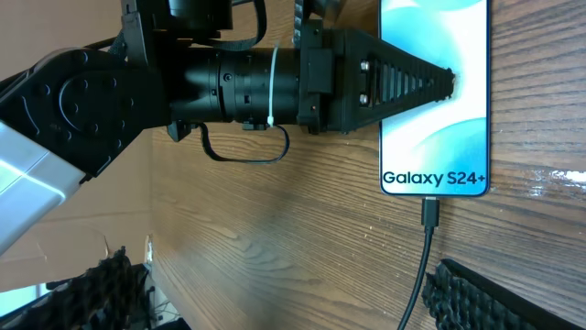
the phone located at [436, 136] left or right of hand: right
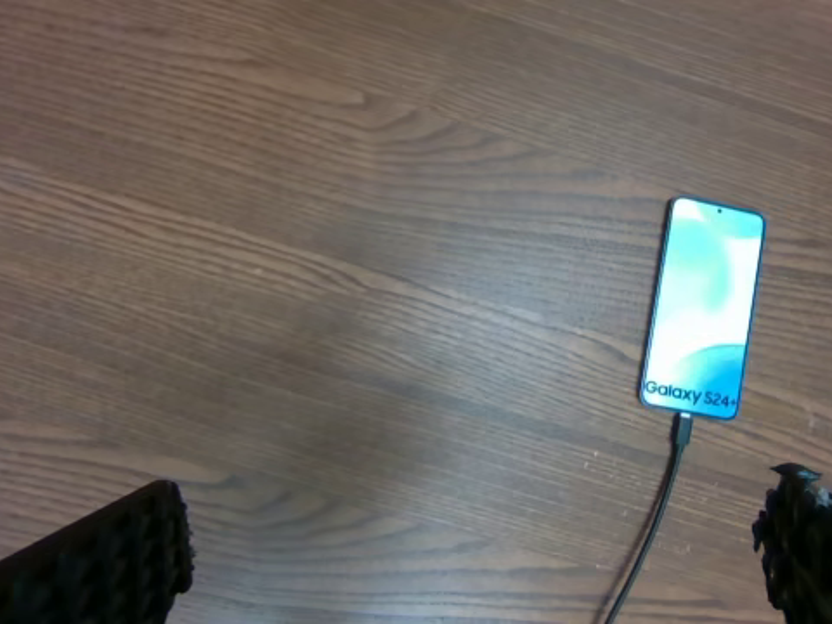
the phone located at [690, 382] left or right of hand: right
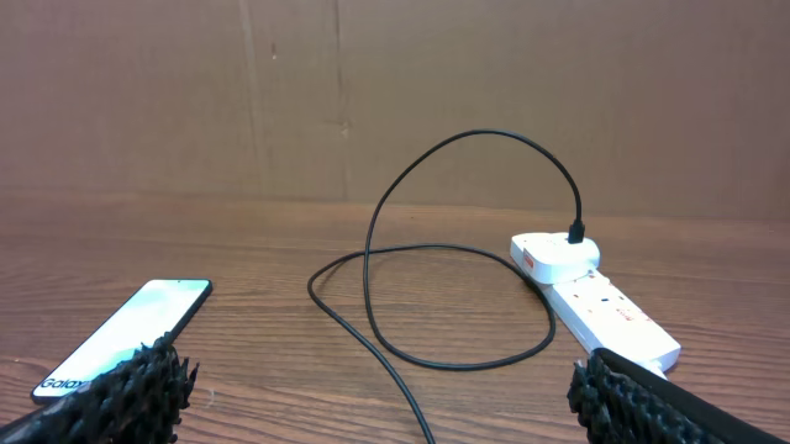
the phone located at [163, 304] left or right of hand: left
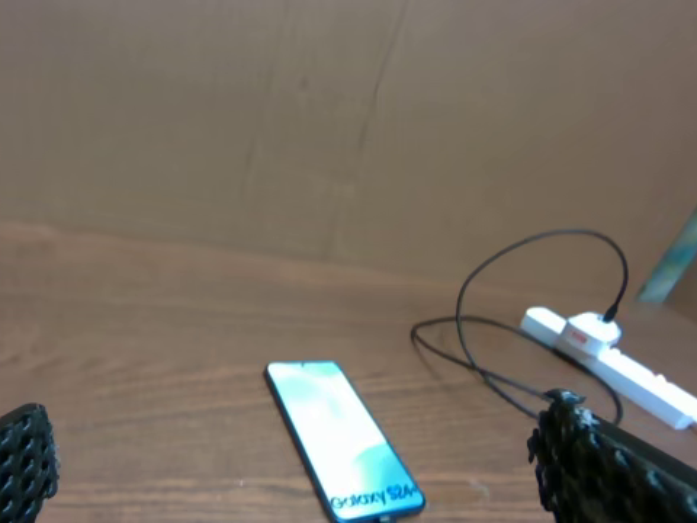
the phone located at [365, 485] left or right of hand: right
